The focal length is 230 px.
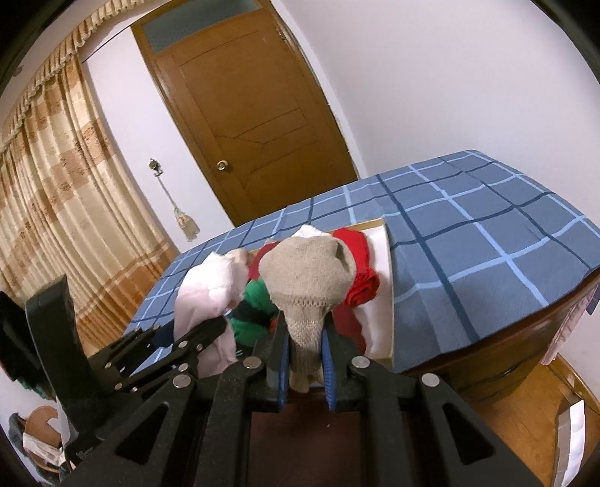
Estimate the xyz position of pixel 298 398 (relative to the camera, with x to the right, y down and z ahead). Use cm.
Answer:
(-0.5, 16.0, 22.9)

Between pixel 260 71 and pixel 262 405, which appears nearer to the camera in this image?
pixel 262 405

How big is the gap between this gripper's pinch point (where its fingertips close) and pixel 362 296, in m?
0.155

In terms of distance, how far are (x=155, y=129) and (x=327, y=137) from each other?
1102 millimetres

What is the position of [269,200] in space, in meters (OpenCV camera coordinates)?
(-0.214, -0.375, 1.440)

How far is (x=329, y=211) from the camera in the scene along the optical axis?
56.1cm

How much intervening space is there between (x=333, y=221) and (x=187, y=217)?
46.54 inches

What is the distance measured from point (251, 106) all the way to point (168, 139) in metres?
0.543

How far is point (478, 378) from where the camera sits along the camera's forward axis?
166mm

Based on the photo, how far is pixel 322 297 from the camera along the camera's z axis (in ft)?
0.345

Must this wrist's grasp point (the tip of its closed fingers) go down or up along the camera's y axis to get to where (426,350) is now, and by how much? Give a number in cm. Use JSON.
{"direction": "down", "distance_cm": 5.5}

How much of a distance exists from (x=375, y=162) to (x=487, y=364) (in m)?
1.351

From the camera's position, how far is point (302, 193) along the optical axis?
57.85 inches

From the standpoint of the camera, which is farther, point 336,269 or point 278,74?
point 278,74

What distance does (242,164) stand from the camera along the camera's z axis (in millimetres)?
1297

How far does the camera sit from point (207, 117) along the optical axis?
110.5 centimetres

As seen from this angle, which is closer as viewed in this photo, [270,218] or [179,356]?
[179,356]

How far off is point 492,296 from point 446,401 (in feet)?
0.723

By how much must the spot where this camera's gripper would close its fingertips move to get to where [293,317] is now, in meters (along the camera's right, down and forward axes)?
(-0.005, -0.009, -0.025)

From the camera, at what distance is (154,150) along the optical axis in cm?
109.3

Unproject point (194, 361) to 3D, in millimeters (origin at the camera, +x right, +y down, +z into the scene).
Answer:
(-75, 71, 136)

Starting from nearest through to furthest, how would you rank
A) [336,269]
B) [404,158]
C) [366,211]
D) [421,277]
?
[336,269] < [421,277] < [366,211] < [404,158]

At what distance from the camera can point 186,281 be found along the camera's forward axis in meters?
0.187

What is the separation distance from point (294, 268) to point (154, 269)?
4.935 ft

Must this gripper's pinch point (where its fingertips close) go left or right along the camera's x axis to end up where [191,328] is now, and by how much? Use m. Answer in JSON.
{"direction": "left", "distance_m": 0.091}

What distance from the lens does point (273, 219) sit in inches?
26.74

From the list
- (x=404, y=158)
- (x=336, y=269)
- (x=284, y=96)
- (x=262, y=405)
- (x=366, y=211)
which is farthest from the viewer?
(x=284, y=96)
